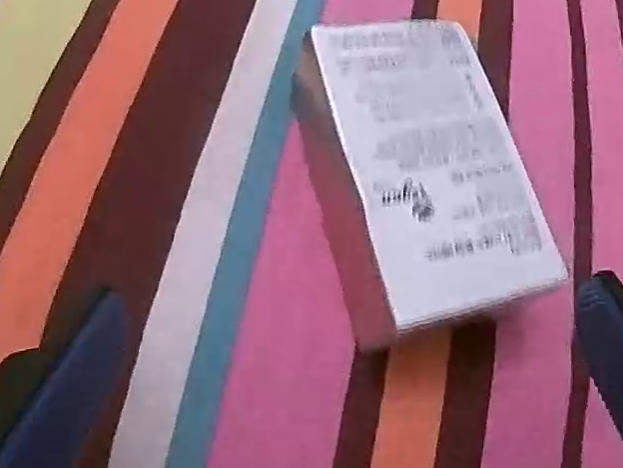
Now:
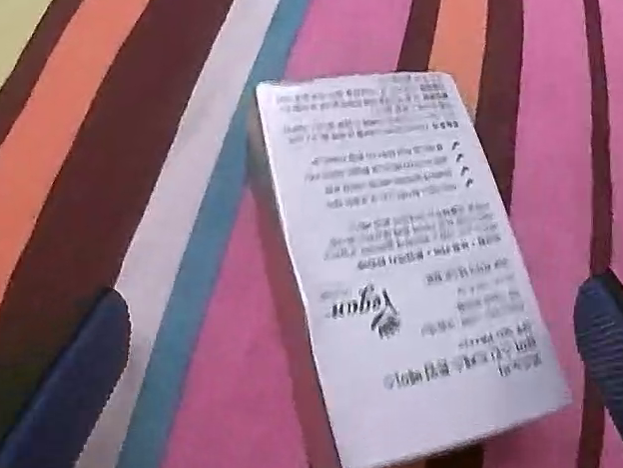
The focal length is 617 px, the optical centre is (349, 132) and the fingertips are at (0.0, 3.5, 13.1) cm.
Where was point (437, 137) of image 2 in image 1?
[454, 71]
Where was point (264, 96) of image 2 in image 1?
[317, 36]
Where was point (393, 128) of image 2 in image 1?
[420, 63]
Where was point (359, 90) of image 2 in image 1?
[392, 33]
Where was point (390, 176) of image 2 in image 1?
[420, 100]
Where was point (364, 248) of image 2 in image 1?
[403, 152]
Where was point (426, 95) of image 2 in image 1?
[444, 38]
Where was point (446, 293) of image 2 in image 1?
[468, 189]
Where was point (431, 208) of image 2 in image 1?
[453, 125]
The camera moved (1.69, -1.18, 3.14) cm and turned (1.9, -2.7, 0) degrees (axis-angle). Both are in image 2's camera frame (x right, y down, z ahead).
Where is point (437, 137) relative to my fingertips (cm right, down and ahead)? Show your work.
Match in image 1: (454, 71)
Lens distortion: small
Corrected for the turn = (454, 71) rotated by (-1.9, 2.7, 0) degrees = (484, 91)
Disparity in x = 484 − 437 = 47 px
Pixels from centre = 484 − 349 = 135 px
Depth = (focal length × move right − pixels from centre × move ahead) ÷ disparity = (617 × 1.69 − 135 × 3.14) ÷ 47 = (1042.73 − 423.9) ÷ 47 = 618.83 ÷ 47 = 13.2 cm
Right of the camera = (x − centre x) × depth ÷ focal length = (437 − 349) × 13.2 ÷ 617 = 1.9 cm
Down from the camera = (y − centre y) × depth ÷ focal length = (137 − 132) × 13.2 ÷ 617 = 0.1 cm
Offset = (right, down, depth) − fingertips = (1.9, 0.1, 13.2) − (0.0, 3.5, 13.1) = (1.9, -3.4, 0.1) cm
Is that point where the fingertips would close? no
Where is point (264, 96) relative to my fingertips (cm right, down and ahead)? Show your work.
Match in image 1: (317, 36)
Lens distortion: small
Corrected for the turn = (317, 36) rotated by (-1.9, 2.7, 0) degrees = (346, 57)
Disparity in x = 346 − 264 = 82 px
Pixels from centre = 346 − 349 = -3 px
Depth = (focal length × move right − pixels from centre × move ahead) ÷ disparity = (617 × 1.69 − (-3) × 3.14) ÷ 82 = (1042.73 − (-9.42)) ÷ 82 = 1052.15 ÷ 82 = 12.8 cm
Right of the camera = (x − centre x) × depth ÷ focal length = (264 − 349) × 12.8 ÷ 617 = -1.8 cm
Down from the camera = (y − centre y) × depth ÷ focal length = (96 − 132) × 12.8 ÷ 617 = -0.7 cm
Offset = (right, down, depth) − fingertips = (-1.8, -0.7, 12.8) − (0.0, 3.5, 13.1) = (-1.8, -4.2, -0.3) cm
Is that point where the fingertips would close? no
